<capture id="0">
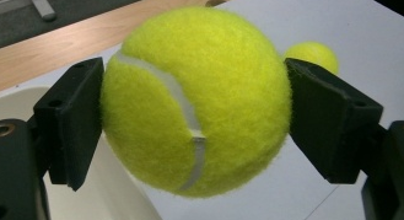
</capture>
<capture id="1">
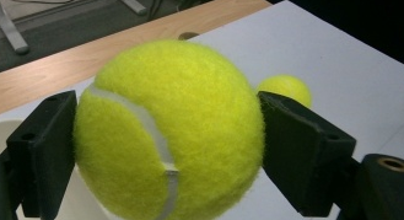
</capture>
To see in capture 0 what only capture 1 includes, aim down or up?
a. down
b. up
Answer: b. up
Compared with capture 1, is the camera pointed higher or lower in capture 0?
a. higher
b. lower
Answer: b. lower
